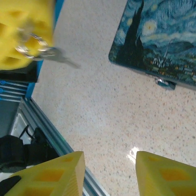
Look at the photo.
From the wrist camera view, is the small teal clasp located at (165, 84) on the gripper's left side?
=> No.
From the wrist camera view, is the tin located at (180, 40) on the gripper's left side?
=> No.
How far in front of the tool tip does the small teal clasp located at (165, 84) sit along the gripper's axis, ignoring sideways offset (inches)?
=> 6.3 inches.
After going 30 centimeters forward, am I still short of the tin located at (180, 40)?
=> No.
